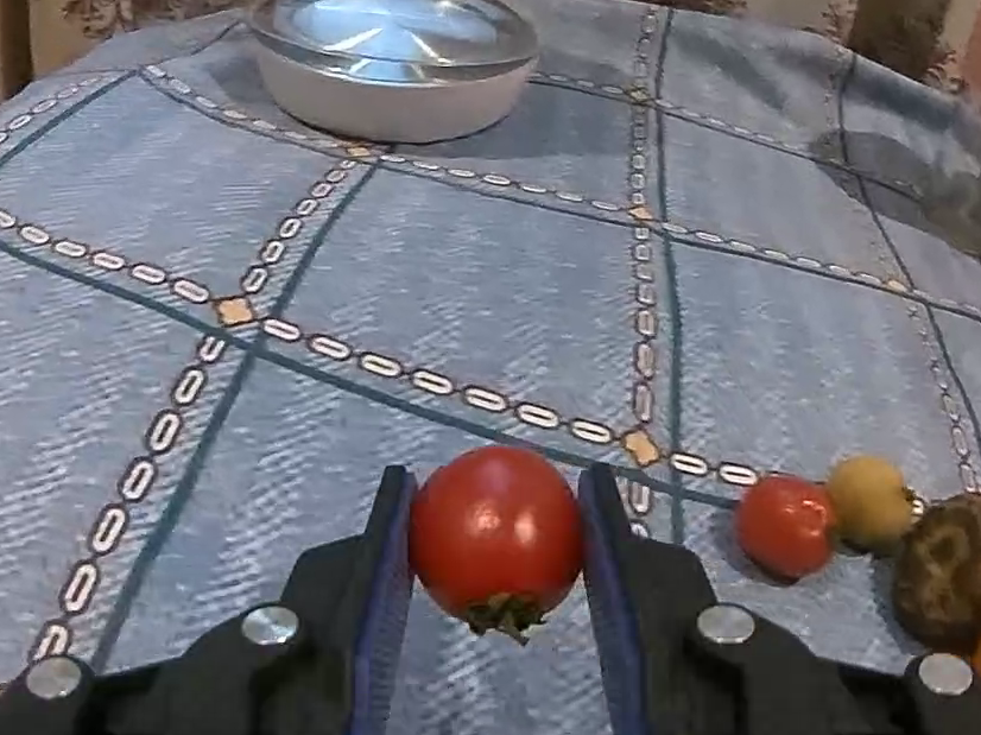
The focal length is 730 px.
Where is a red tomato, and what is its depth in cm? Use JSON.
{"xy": [495, 530], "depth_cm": 10.5}
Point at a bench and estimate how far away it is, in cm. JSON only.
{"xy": [30, 371], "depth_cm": 17.2}
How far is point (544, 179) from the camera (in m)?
0.322
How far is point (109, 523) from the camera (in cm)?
15.0
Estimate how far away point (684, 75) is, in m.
0.428
